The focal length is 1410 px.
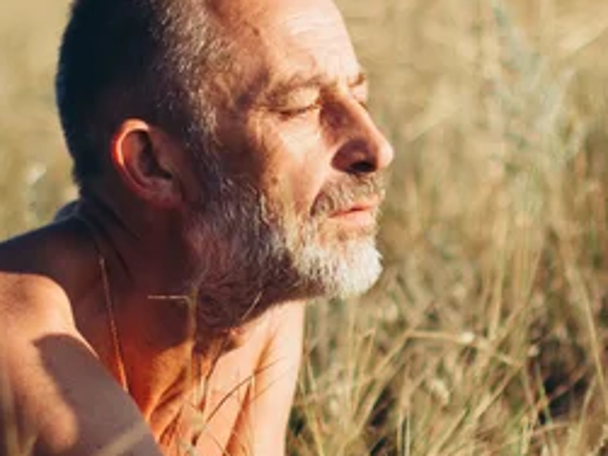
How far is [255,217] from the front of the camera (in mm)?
3066

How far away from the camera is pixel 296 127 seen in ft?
10.1

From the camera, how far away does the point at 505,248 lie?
4419 millimetres

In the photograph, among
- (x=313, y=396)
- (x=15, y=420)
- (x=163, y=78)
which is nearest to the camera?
(x=15, y=420)

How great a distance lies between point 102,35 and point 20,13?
1948 cm

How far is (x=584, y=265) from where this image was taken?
4529mm

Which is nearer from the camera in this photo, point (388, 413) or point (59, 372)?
point (59, 372)

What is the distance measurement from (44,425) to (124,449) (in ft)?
0.50

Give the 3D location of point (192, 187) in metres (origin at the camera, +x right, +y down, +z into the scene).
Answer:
(-0.24, -0.09, 3.08)

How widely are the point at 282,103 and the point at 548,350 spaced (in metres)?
1.62

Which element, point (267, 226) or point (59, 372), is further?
point (267, 226)

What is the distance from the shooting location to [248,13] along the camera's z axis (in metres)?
3.09

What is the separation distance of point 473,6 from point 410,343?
320 centimetres

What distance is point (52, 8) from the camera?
2322 cm

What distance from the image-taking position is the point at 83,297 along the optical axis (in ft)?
9.82

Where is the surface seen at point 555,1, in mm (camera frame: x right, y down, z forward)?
(1442, -1296, 8001)

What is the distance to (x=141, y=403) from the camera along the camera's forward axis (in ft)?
10.5

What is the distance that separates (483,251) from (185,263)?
1910mm

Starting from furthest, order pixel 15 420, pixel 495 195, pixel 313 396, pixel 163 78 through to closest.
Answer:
pixel 495 195, pixel 313 396, pixel 163 78, pixel 15 420

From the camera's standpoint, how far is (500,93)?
464 cm

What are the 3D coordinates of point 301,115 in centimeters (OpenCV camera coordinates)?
(-1, -25, 310)

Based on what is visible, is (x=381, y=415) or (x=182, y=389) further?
(x=381, y=415)

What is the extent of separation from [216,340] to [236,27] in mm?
719
